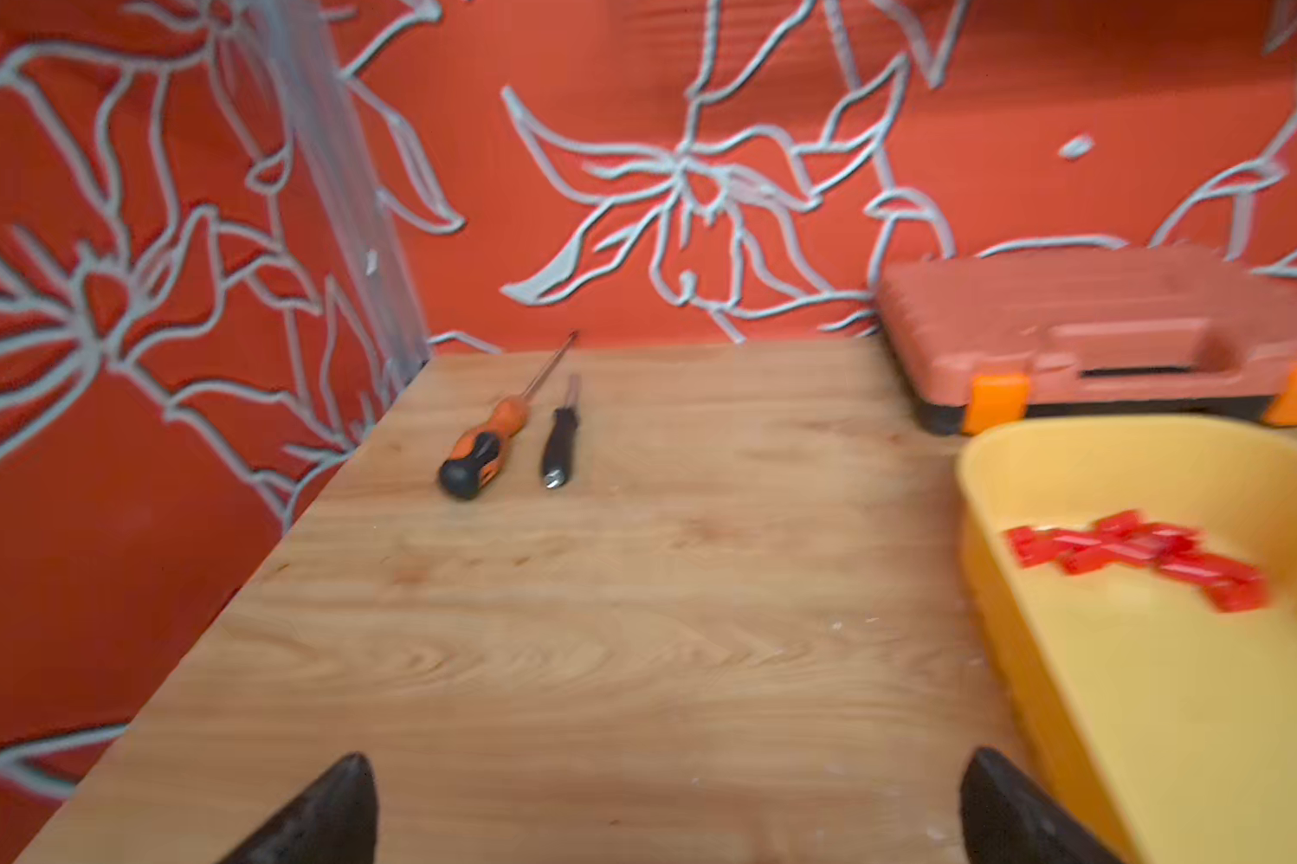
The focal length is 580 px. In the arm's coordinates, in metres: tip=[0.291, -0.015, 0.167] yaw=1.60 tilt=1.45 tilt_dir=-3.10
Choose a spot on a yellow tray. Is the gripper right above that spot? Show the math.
Yellow tray: pixel (1259, 745)
Spot straight below the gripper: below the picture
Gap right in the picture ≈ 0.227 m
Gap up in the picture ≈ 0.079 m
Picture right, in the arm's axes = (cos(yaw), sin(yaw)) = (cos(1.60), sin(1.60)) = (-0.029, 1.000)
Picture up, in the arm's axes = (-sin(yaw), cos(yaw)) = (-1.000, -0.029)
Move = gap right × picture right + gap up × picture up = 0.227 × (-0.029, 1.000) + 0.079 × (-1.000, -0.029) = (-0.086, 0.225) m
Target = tip + move = (0.291, -0.015) + (-0.086, 0.225) = (0.205, 0.210) m
Distance to move = √((-0.086)² + 0.225²) = 0.241 m
Lined up (within 0.02 m)? 0.241 ≥ 0.02, so no
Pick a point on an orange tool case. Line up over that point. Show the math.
Orange tool case: pixel (1028, 331)
Spot straight below the gripper: below the picture
Gap right in the picture ≈ 0.247 m
Gap up in the picture ≈ 0.322 m
Picture right, in the arm's axes = (cos(yaw), sin(yaw)) = (cos(1.60), sin(1.60)) = (-0.029, 1.000)
Picture up, in the arm's axes = (-sin(yaw), cos(yaw)) = (-1.000, -0.029)
Move = gap right × picture right + gap up × picture up = 0.247 × (-0.029, 1.000) + 0.322 × (-1.000, -0.029) = (-0.329, 0.238) m
Target = tip + move = (0.291, -0.015) + (-0.329, 0.238) = (-0.038, 0.223) m
Distance to move = √((-0.329)² + 0.238²) = 0.406 m
Lined up to begin with (within 0.02 m)? 0.406 ≥ 0.02, so no
